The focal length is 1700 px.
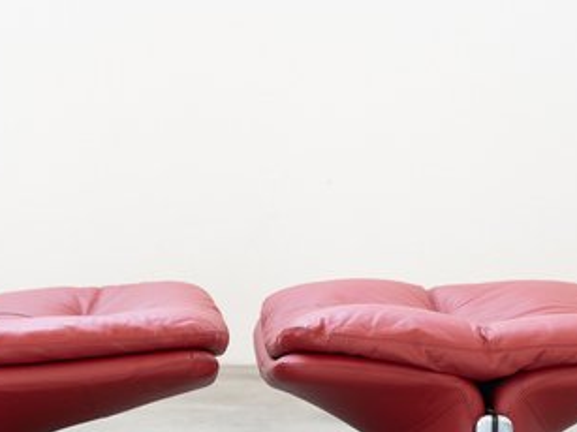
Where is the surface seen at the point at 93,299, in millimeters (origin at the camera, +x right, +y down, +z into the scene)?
(-433, 185, 3742)

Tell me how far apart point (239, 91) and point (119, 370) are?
2486mm

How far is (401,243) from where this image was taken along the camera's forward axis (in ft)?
17.5

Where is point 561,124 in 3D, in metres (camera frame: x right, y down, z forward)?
(0.86, -0.29, 5.37)

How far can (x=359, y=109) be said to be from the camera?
17.5 feet

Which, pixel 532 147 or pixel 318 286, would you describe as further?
pixel 532 147

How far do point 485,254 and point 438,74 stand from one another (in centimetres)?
59

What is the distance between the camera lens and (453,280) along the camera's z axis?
5.37 meters

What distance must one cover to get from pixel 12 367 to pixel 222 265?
2420mm

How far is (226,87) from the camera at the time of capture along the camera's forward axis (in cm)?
530

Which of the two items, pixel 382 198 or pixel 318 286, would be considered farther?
pixel 382 198

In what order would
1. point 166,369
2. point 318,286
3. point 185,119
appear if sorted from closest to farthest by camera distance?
point 166,369, point 318,286, point 185,119

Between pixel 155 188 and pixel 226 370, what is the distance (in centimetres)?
61

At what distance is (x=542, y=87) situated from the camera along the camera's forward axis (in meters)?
5.36

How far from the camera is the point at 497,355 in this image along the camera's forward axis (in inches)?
117

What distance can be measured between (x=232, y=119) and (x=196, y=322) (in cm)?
240

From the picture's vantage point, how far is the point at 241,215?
533 centimetres

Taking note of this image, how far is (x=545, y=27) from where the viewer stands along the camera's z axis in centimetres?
535

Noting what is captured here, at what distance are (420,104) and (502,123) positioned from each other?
267 mm

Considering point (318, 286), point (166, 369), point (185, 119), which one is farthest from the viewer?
point (185, 119)

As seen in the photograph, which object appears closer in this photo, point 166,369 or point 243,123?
point 166,369

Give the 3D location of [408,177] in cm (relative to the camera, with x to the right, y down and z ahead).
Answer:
(38, -12, 534)

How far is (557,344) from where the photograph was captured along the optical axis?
299 cm
